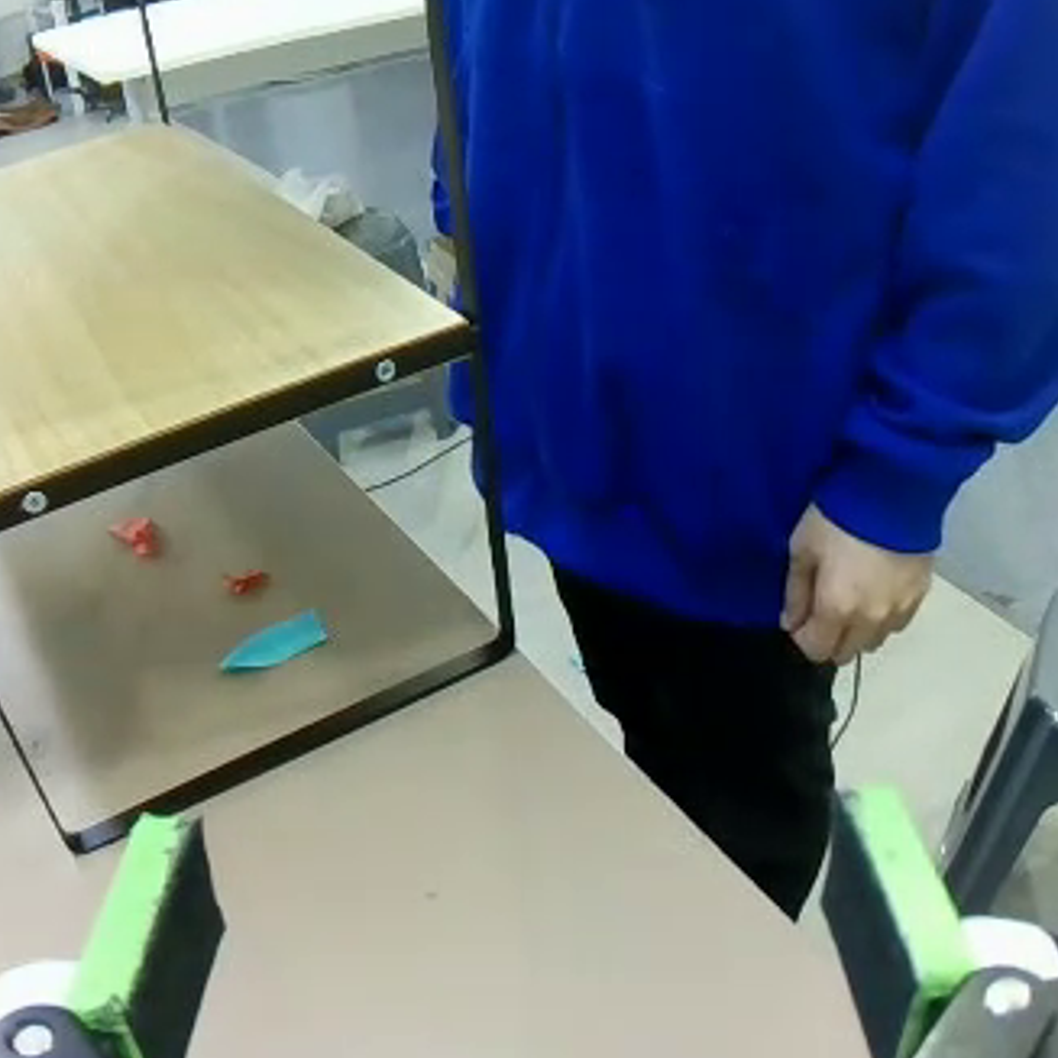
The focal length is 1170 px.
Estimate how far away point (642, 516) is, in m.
0.703
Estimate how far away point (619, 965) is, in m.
0.373
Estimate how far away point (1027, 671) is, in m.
1.117
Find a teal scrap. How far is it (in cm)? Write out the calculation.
Position in the image: (276, 642)
Edges: (223, 671), (321, 622)
Size in pixels = √((321 - 223)² + (671 - 622)²) = 110 px
Physical size ≈ 5.1 cm
Depth = focal length × physical size / size in pixels = 1170 × 5.1 / 110 = 54.2 cm
